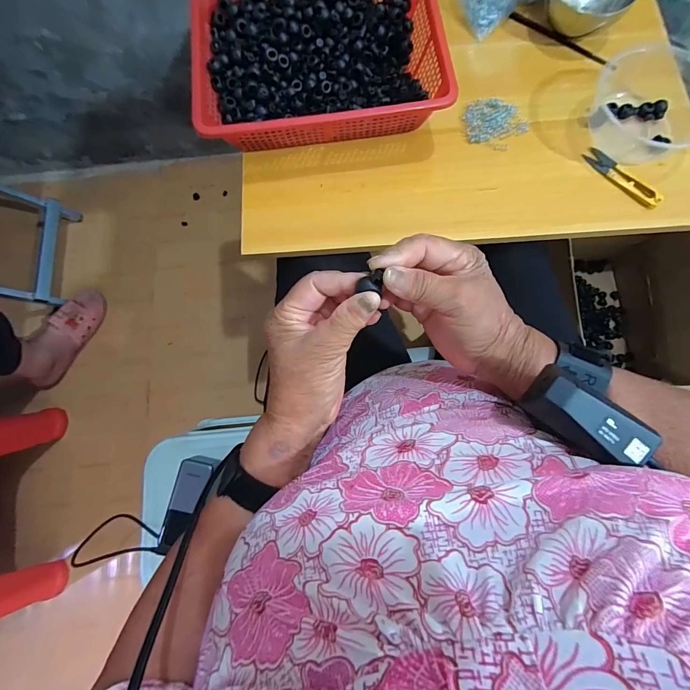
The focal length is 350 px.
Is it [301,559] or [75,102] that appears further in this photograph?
[75,102]

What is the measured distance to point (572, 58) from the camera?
1.499 feet

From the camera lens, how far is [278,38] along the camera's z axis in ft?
1.37

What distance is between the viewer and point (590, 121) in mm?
435

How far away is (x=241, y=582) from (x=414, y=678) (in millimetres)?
106

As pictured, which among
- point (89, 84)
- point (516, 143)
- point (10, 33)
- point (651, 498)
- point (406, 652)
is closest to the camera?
point (406, 652)

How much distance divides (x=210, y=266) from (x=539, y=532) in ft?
3.27

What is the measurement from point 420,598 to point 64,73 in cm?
114.8

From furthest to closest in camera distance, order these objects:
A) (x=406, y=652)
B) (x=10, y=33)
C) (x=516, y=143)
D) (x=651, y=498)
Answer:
(x=10, y=33) → (x=516, y=143) → (x=651, y=498) → (x=406, y=652)

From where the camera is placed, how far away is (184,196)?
994 millimetres

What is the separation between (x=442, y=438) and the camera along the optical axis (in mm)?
237

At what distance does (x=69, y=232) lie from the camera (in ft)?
3.33

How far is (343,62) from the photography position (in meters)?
0.45

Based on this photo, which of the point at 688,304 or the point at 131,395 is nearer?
the point at 688,304

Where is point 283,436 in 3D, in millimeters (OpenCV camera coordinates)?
(-43, 63, 255)

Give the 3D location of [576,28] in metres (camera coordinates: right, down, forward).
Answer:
(0.313, -0.429, 0.448)

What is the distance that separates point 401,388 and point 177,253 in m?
0.89

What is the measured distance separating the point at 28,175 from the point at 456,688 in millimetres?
1466

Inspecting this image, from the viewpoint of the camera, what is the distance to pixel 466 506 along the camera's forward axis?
0.609 ft

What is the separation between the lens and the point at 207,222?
1.00 m

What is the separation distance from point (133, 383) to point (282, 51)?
84.3 centimetres

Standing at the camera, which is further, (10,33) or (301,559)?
(10,33)

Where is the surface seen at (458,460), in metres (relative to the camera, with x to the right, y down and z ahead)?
(0.068, 0.069, 0.214)
